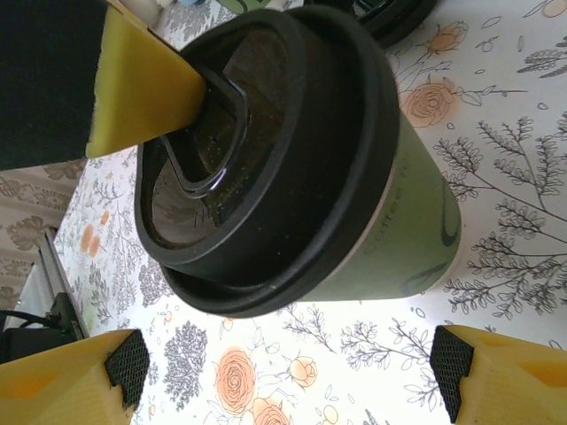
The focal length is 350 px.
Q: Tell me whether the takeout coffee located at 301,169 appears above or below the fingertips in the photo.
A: Above.
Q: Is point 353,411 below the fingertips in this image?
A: Yep.
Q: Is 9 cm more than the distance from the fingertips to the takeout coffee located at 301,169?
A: Yep.
